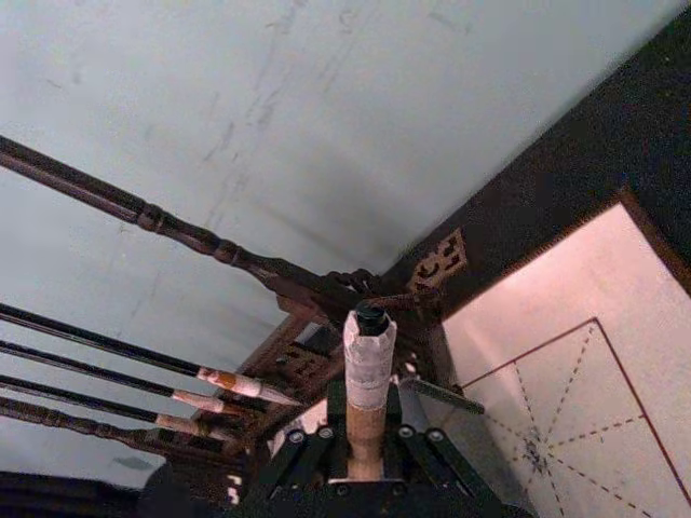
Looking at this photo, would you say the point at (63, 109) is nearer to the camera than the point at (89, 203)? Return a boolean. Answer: False
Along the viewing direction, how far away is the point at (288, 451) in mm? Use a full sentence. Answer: From the viewpoint of this photo, the point at (288, 451) is 139 mm away.
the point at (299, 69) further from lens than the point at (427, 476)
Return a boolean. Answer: True
